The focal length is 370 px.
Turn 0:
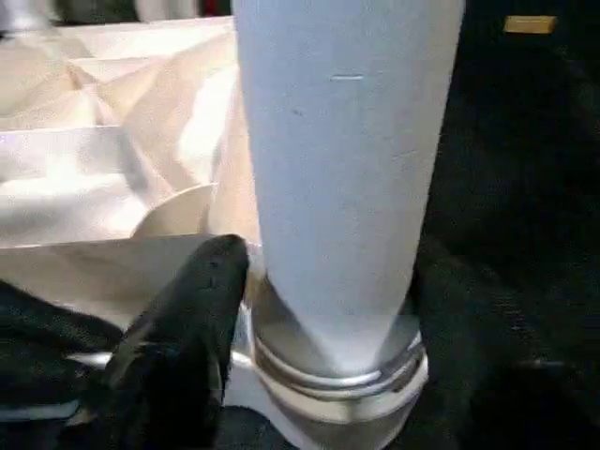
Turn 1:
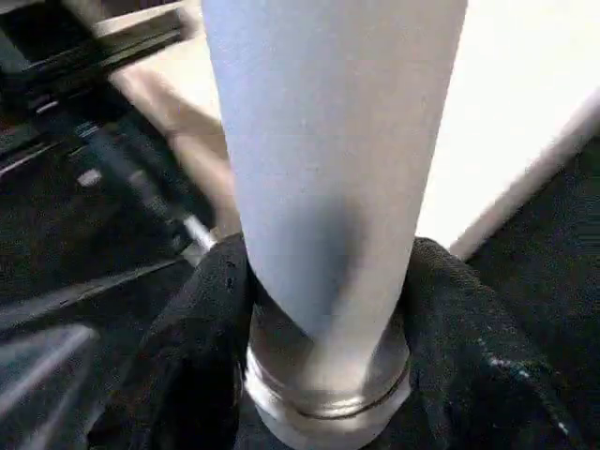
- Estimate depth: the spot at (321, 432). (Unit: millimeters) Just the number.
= 98
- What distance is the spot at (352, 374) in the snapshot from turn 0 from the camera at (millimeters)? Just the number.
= 93
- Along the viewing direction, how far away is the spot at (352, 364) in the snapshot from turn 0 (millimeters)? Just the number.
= 92
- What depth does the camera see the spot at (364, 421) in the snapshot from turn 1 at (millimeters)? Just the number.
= 98
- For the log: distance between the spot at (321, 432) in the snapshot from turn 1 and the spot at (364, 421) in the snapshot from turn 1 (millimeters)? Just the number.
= 12
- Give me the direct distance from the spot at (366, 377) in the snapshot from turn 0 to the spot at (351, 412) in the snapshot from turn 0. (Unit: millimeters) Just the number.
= 11
